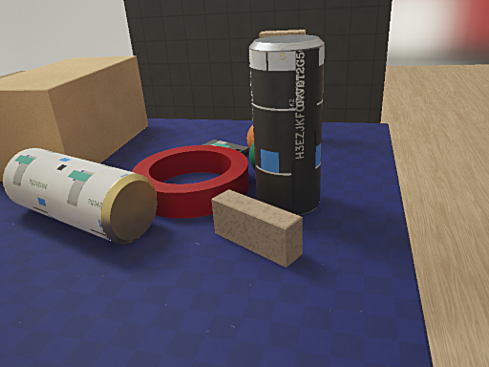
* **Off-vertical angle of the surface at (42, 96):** 0 degrees
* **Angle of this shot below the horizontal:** 26 degrees
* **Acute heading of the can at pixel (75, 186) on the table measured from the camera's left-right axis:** 33 degrees
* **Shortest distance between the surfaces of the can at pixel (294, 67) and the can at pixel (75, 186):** 8.1 centimeters
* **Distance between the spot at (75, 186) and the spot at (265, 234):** 14.2 centimeters
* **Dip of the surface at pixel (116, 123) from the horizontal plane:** 90 degrees
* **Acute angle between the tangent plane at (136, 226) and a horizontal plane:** 90 degrees
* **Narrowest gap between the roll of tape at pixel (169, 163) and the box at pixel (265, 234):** 2.3 centimeters
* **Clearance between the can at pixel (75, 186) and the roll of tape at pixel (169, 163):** 0.7 centimeters
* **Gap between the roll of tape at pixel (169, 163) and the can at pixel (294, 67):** 1.5 centimeters
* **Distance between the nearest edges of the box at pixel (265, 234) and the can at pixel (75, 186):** 4.7 centimeters
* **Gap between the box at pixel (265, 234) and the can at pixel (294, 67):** 2.5 centimeters
